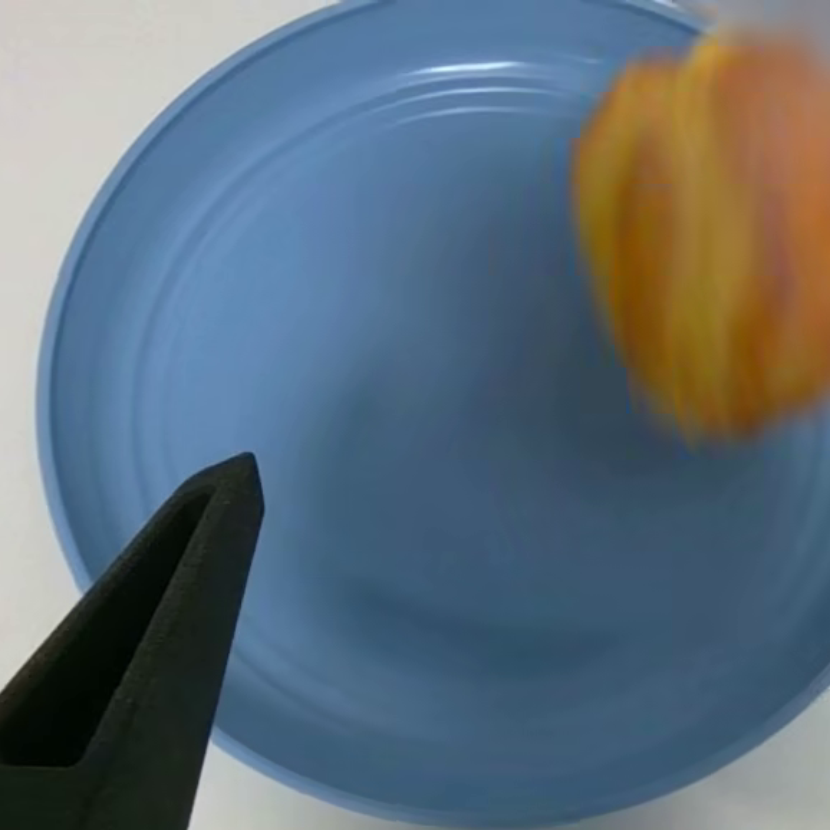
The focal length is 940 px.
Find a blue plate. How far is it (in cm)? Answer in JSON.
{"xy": [562, 598], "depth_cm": 22.4}
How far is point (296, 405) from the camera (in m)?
0.24
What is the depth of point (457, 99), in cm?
25.3
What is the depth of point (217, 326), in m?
0.24
